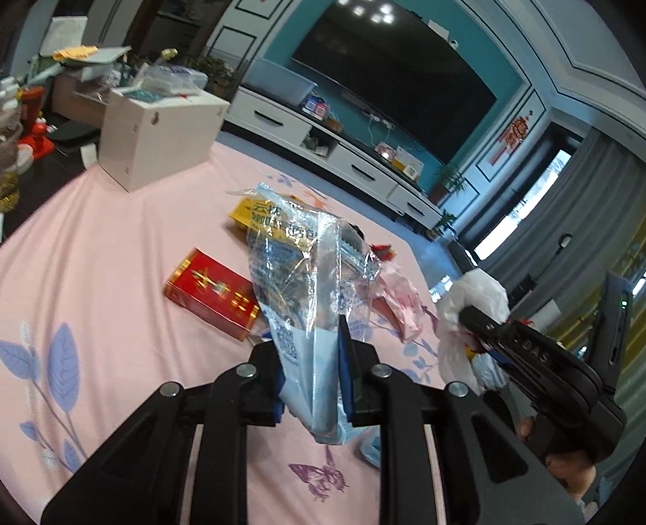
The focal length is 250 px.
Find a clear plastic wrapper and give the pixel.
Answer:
(306, 284)

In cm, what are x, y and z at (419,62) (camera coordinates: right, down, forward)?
(83.4, -166.5, 149.8)

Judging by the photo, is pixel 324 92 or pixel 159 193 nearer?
pixel 159 193

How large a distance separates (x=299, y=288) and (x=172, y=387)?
62mm

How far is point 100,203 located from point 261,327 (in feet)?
0.832

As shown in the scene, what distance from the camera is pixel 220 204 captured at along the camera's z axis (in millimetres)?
348

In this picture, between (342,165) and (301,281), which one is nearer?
(301,281)

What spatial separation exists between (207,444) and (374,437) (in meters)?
0.197

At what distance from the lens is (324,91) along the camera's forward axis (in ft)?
5.624

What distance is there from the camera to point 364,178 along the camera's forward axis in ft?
6.473

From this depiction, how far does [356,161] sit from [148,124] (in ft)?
6.057

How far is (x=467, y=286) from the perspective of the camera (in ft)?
0.676

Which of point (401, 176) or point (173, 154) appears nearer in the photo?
point (173, 154)

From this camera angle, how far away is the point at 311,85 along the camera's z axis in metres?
1.502

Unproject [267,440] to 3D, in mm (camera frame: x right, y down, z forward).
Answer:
(-45, 152, 171)

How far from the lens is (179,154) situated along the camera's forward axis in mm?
311

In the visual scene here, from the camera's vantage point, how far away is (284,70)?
143.2 cm

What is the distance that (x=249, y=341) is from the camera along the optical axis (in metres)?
0.233
